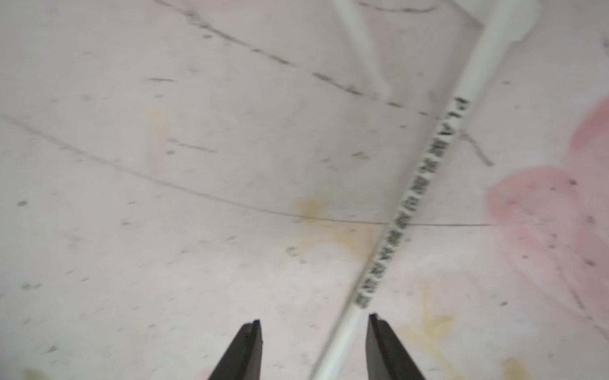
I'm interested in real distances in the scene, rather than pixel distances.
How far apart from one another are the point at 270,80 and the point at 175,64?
0.141ft

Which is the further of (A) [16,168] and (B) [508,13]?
(A) [16,168]

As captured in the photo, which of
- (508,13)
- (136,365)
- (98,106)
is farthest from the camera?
(136,365)

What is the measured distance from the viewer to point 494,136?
120mm

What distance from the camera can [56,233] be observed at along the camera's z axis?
155 mm

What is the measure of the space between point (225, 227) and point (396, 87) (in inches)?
3.81

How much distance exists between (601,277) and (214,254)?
0.563ft

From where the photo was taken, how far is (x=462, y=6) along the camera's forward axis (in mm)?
111

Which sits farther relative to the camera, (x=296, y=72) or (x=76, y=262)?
(x=76, y=262)

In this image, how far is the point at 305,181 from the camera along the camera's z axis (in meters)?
0.134

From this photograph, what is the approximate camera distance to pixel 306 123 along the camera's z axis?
0.128 meters

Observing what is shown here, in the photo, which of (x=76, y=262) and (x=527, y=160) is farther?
(x=76, y=262)

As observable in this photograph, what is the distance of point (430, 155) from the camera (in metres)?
0.125

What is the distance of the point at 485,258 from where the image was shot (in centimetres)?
13.2

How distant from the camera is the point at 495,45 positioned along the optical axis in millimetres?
113

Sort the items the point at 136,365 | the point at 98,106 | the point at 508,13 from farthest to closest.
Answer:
the point at 136,365 → the point at 98,106 → the point at 508,13

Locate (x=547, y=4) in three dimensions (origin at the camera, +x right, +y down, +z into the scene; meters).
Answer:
(0.092, -0.066, 0.108)

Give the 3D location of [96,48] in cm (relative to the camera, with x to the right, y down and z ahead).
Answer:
(-9.4, -6.0, 13.3)

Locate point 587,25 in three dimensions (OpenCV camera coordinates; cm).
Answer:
(10.8, -5.8, 10.8)

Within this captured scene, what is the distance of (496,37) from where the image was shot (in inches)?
4.42

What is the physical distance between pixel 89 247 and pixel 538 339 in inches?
8.58

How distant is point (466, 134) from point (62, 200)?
0.627 ft

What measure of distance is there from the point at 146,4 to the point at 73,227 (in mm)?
107
